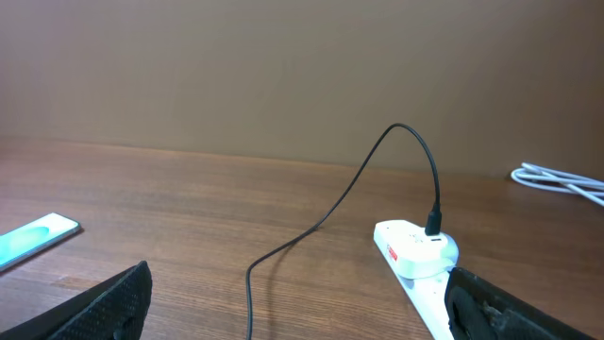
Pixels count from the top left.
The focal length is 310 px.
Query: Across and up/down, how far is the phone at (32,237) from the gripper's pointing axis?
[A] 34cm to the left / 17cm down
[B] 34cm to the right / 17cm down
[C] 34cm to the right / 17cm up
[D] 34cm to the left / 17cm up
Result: A
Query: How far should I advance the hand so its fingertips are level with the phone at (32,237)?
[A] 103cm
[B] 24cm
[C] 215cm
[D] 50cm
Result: B
